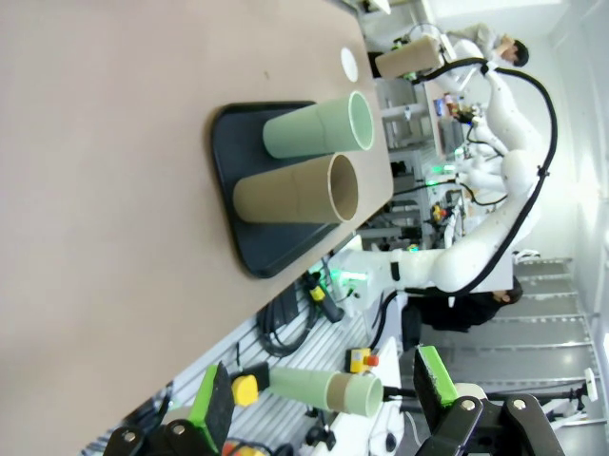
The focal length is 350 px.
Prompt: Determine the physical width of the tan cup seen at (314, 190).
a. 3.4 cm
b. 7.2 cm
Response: b. 7.2 cm

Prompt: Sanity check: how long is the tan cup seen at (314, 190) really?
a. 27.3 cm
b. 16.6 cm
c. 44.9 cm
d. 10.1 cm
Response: b. 16.6 cm

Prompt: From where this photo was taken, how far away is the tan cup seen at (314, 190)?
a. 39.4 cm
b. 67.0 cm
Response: a. 39.4 cm

